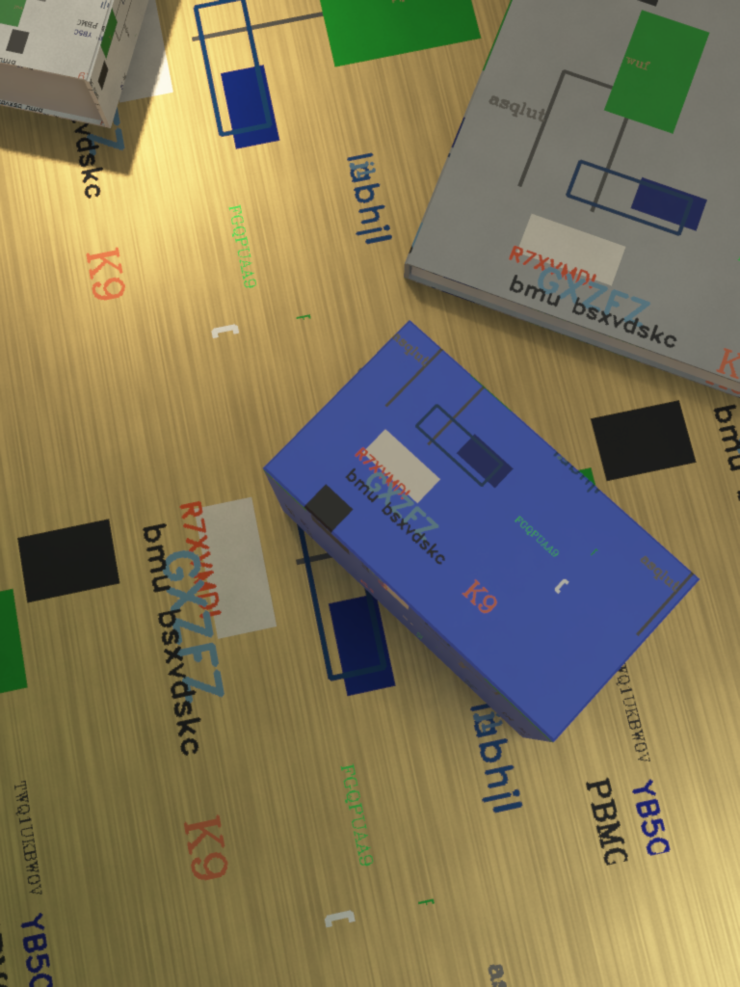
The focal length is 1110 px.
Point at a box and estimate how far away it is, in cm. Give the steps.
Position in the image: (477, 534)
Opposite edges: (326, 403), (620, 666)
Size in pixels = √((620 - 326)² + (666 - 403)²) = 394 px
Physical size ≈ 12.4 cm
Depth = focal length · physical size / size in pixels = 1110 · 12.4 / 394 = 34.9 cm
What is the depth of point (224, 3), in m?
0.473
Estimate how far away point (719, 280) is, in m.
0.430
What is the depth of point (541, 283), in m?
0.431
